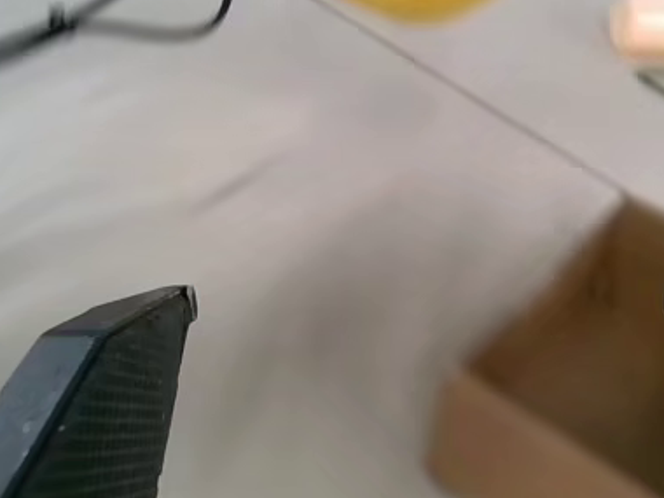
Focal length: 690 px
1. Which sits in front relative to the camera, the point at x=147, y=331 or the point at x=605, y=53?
the point at x=147, y=331
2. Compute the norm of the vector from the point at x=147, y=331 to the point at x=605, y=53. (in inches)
23.9 inches
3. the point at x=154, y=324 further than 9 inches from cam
nope
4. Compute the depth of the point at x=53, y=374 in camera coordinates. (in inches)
2.8 inches
